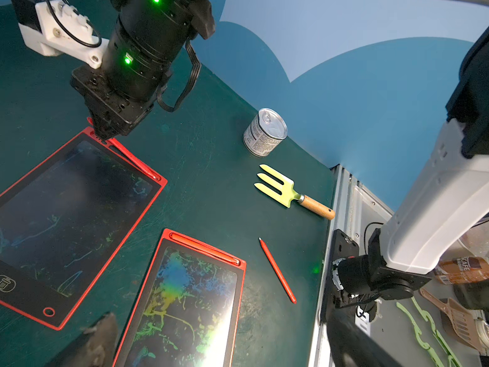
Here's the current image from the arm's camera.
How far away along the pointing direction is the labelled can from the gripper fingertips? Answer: 35.4 cm ahead.
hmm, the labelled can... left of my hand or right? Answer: Right for the labelled can.
